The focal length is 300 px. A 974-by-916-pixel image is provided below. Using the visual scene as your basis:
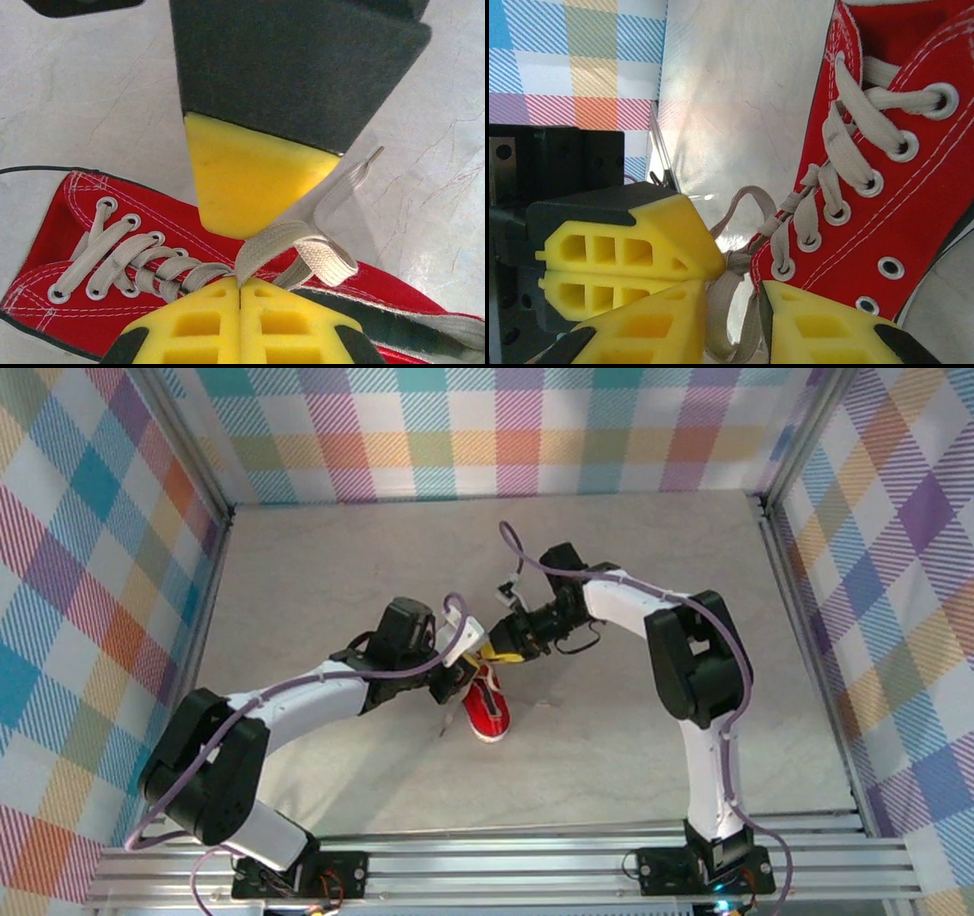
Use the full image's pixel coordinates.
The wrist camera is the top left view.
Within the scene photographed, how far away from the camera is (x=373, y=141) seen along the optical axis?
216 mm

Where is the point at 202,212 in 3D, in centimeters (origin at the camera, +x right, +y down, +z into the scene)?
(-0.9, 0.8, 7.9)

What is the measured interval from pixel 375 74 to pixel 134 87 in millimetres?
208

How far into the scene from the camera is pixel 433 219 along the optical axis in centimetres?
19.6

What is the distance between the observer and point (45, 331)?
0.440 feet

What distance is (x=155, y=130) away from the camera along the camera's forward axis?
8.29 inches

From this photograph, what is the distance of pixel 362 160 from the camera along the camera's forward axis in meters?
0.210

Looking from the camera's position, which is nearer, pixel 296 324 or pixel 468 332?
pixel 296 324

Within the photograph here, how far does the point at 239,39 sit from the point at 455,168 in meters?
0.226

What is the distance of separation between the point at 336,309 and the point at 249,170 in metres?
0.081

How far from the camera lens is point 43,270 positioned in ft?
0.440

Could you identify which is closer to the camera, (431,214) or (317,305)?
(317,305)

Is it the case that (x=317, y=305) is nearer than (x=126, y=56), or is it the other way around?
(x=317, y=305)

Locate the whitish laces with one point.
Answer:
(303,246)

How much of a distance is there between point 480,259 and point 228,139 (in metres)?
0.210

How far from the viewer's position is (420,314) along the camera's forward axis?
113 millimetres

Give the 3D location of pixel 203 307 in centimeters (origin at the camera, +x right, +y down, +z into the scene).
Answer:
(-0.8, 3.0, 7.2)

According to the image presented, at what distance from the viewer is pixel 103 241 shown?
13.6cm
